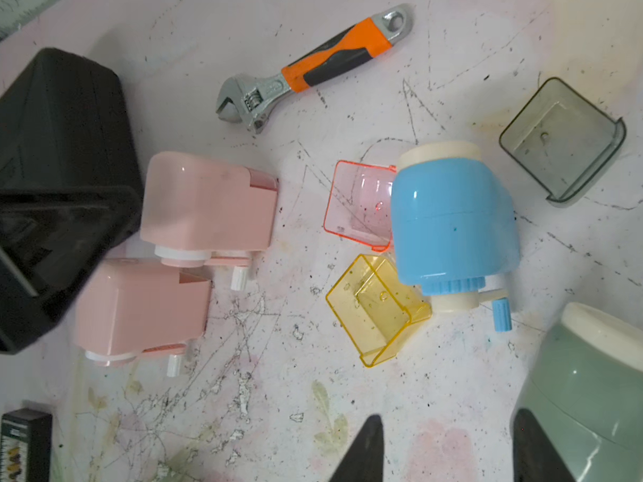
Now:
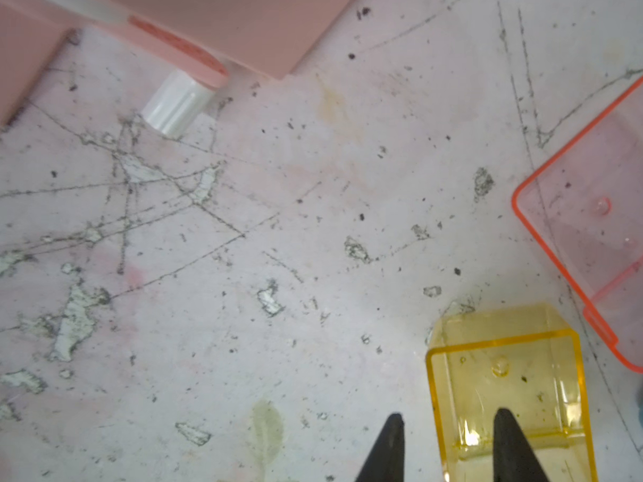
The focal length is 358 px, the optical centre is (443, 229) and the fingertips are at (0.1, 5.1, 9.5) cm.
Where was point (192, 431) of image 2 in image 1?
[296, 416]
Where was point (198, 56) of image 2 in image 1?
[236, 257]
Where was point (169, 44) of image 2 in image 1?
[225, 258]
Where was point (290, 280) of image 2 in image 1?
[300, 320]
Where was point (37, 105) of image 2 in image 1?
[210, 316]
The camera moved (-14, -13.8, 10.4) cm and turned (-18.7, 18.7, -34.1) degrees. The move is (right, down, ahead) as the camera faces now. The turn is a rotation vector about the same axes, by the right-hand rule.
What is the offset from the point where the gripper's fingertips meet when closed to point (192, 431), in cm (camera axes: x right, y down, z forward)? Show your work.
Same point in image 1: (296, 416)
Lens distortion: small
With the camera's turn undone = (296, 416) rotated by (18.7, -18.7, 34.1) degrees = (90, 152)
Disparity in y = 152 - 431 = -279 px
Pixels from centre = 152 - 229 = -77 px
Depth = (focal length * move down - pixels from centre * move ahead) / disparity = (358 * (-13.8) - (-77) * 10.4) / (-279) = (-4940.4 - (-800.8)) / (-279) = -4139.6 / (-279) = 14.8 cm
Right of the camera: about -10.4 cm
Down from the camera: about 7.8 cm
From the fingertips = (right, down, depth) - fingertips = (-10.4, 7.8, 14.8) - (0.1, 5.1, 9.5) = (-10.5, 2.7, 5.3) cm
Would closing now pinch that exact spot? no
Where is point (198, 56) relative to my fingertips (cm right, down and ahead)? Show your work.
Same point in image 1: (236, 257)
Lens distortion: small, but non-square pixels can throw off triangulation
Estimated depth: about 10.2 cm
Right of the camera: about -7.0 cm
Down from the camera: about -4.6 cm
From the fingertips = (right, down, depth) - fingertips = (-7.0, -4.6, 10.2) - (0.1, 5.1, 9.5) = (-7.1, -9.7, 0.7) cm
Would closing now pinch that exact spot? no
